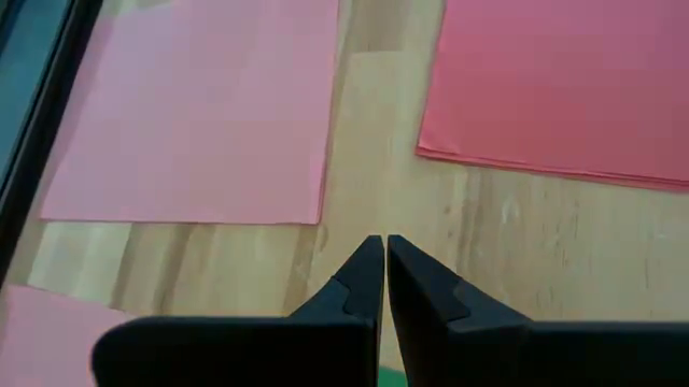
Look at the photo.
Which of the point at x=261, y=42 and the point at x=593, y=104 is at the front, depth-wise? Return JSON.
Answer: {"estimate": "point at x=593, y=104"}
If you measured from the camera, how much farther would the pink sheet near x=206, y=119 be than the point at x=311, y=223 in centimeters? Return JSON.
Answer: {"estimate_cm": 5.7}
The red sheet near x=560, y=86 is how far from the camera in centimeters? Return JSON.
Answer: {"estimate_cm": 22.2}
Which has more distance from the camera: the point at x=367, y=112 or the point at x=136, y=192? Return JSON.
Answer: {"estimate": "point at x=136, y=192"}
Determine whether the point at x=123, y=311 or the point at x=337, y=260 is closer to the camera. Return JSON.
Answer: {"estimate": "point at x=337, y=260"}
